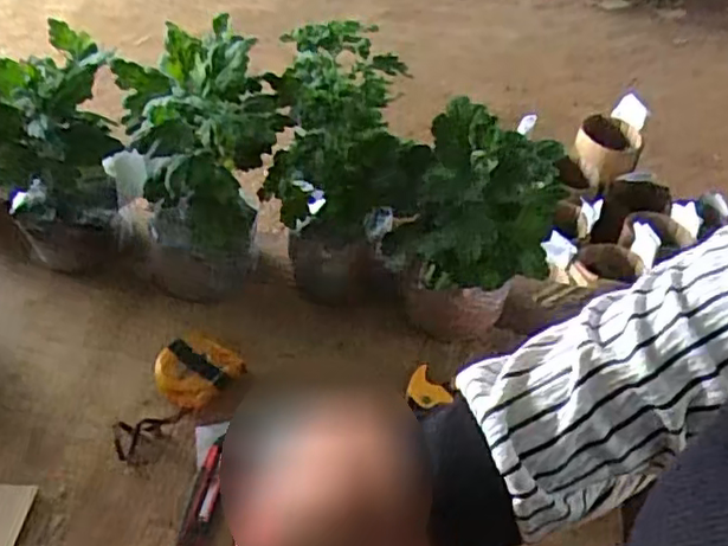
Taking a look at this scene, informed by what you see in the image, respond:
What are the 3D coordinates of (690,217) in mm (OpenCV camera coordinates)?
(578, -99, 1293)

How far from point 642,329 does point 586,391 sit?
43 mm

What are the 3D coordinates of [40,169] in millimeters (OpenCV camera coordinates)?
(-341, -109, 774)

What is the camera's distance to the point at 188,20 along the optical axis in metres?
2.268

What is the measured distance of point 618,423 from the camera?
36.7 cm

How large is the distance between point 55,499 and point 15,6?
181.5cm

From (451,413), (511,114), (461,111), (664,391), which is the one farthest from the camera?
(511,114)

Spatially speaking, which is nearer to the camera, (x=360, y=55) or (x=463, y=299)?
(x=360, y=55)

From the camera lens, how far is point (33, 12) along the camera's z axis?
2.086m

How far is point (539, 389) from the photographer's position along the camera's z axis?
38.2 cm

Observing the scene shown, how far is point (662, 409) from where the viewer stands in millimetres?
359

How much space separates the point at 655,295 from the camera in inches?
15.05

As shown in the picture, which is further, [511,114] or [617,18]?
[617,18]

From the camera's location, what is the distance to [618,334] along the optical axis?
0.378 meters

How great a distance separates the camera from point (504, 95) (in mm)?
2330

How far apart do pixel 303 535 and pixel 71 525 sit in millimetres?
409

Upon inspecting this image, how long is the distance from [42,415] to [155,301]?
170mm

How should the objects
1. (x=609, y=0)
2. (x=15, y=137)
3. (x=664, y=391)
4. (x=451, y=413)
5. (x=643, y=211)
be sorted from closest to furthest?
(x=664, y=391), (x=451, y=413), (x=15, y=137), (x=643, y=211), (x=609, y=0)

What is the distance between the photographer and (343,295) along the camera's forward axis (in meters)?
0.846

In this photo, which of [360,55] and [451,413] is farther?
[360,55]

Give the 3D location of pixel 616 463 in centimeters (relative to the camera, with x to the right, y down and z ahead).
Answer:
(12.8, 9.7, 37.4)

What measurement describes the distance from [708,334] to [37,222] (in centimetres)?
71.3

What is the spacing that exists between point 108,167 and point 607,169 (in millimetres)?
908
